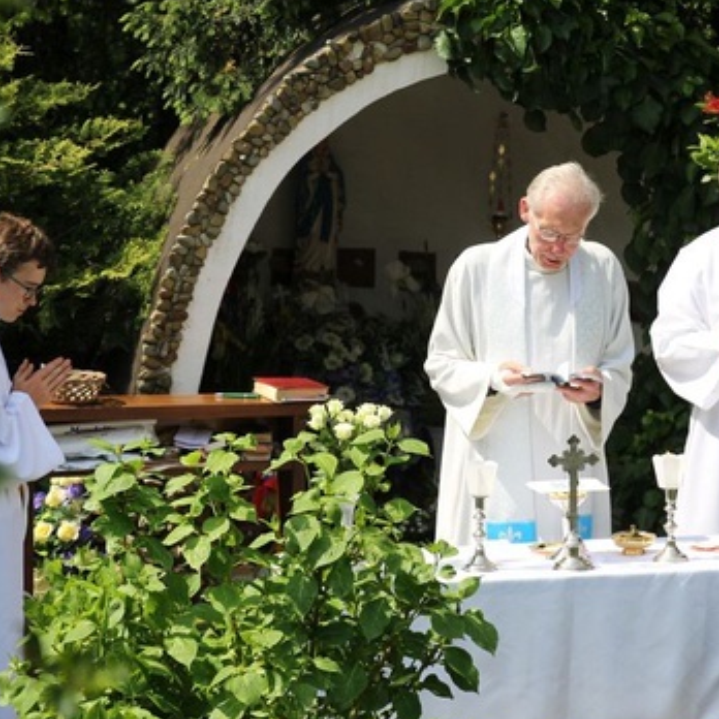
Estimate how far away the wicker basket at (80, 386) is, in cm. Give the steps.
Edge pixels: (59, 386), (105, 386)
Real size ≈ 17.6 cm
Size in pixels = 105 - 59 = 46 px
Focal length ≈ 3400 px
Depth = focal length * real size / size in pixels = 3400 * 17.6 / 46 = 1300.9 cm
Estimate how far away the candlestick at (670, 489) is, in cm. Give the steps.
Edge pixels: (668, 452), (670, 562)
Real size ≈ 29.5 cm
Size in pixels = sqrt((670 - 668)^2 + (562 - 452)^2) = 110 px
Depth = focal length * real size / size in pixels = 3400 * 29.5 / 110 = 911.8 cm
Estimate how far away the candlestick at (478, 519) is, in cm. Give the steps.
Edge pixels: (485, 496), (475, 574)
Real size ≈ 20.1 cm
Size in pixels = sqrt((485 - 475)^2 + (574 - 496)^2) = 79 px
Depth = focal length * real size / size in pixels = 3400 * 20.1 / 79 = 865.1 cm
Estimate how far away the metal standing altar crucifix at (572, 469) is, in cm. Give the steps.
Edge pixels: (573, 436), (569, 570)
Real size ≈ 35.6 cm
Size in pixels = sqrt((573 - 569)^2 + (570 - 436)^2) = 134 px
Depth = focal length * real size / size in pixels = 3400 * 35.6 / 134 = 903.3 cm
